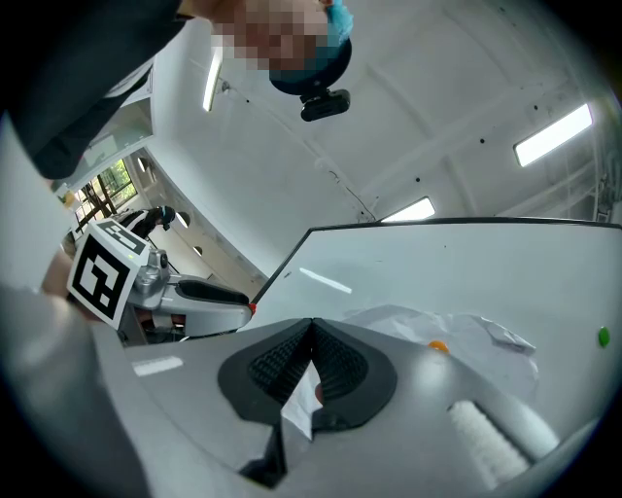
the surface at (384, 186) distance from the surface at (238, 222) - 9.0 ft
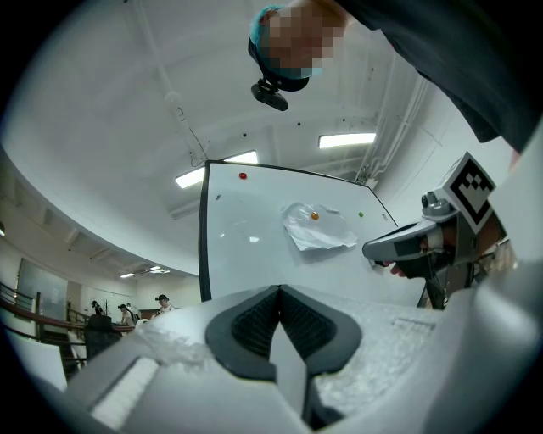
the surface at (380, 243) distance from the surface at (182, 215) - 12.5 ft
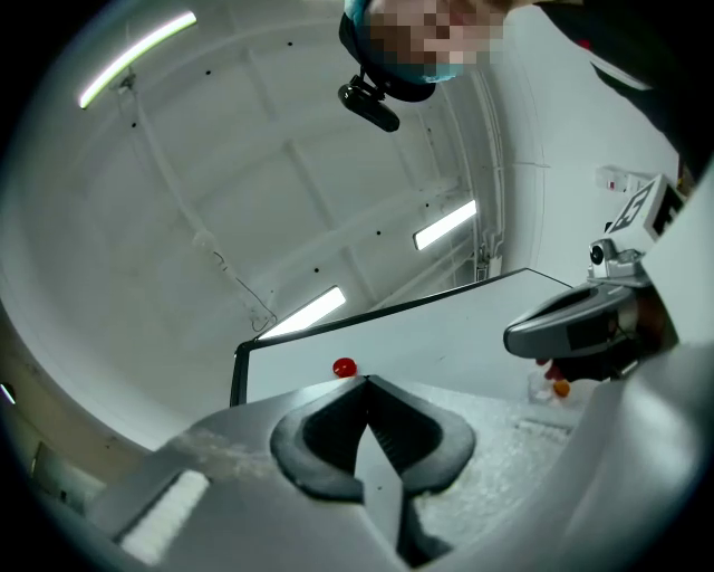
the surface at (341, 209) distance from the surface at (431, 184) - 5.5 ft
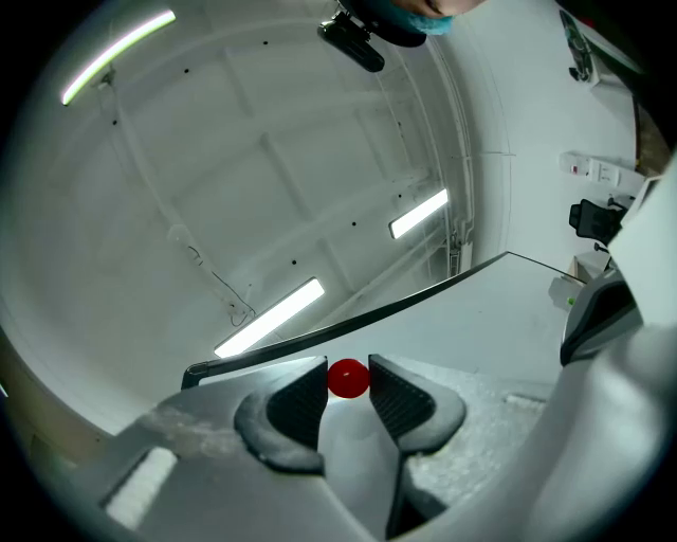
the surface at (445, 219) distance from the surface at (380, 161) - 5.0 ft
